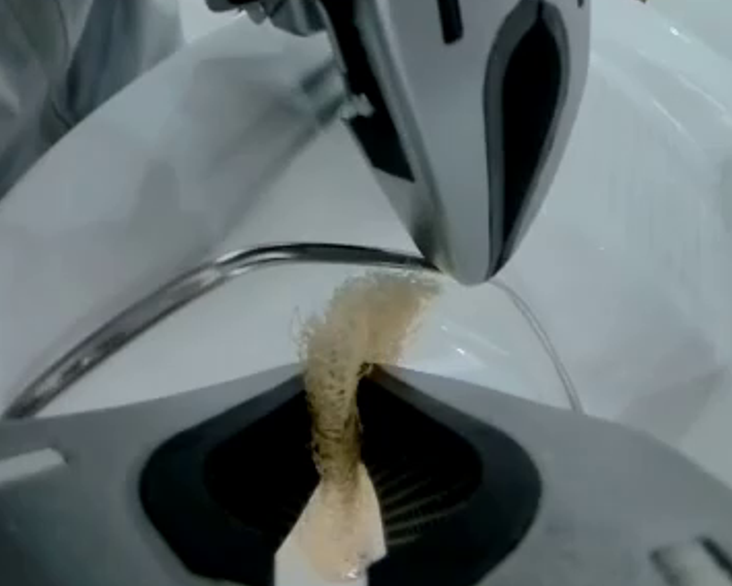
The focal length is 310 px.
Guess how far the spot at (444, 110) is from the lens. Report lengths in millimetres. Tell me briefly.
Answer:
The spot at (444, 110) is at a depth of 69 millimetres.
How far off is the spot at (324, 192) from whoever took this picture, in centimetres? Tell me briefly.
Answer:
The spot at (324, 192) lies at roughly 20.4 centimetres from the camera.
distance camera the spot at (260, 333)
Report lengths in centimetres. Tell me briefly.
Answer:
From where the picture was taken, the spot at (260, 333) is about 20.6 centimetres away.
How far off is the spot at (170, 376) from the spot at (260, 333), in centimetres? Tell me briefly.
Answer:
From the spot at (260, 333) to the spot at (170, 376) it is 7.4 centimetres.
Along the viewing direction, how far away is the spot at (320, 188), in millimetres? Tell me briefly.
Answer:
The spot at (320, 188) lies at roughly 204 millimetres from the camera.
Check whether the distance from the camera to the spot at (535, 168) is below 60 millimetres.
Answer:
No.
